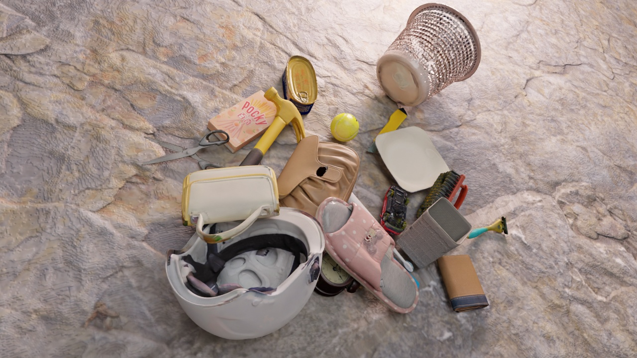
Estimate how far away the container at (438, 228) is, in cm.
92.8
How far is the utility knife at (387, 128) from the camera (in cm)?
111.5
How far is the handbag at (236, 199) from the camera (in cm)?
76.7
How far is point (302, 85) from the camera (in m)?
1.048
